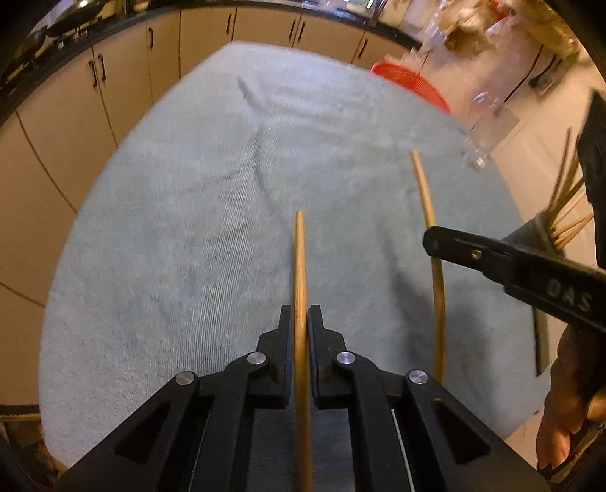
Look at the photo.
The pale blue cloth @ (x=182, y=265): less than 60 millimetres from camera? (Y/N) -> N
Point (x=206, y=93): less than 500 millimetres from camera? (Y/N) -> Y
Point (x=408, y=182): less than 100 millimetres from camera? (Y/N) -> N
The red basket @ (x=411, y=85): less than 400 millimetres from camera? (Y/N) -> N
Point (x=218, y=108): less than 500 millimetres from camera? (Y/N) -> Y
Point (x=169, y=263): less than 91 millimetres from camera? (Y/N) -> N
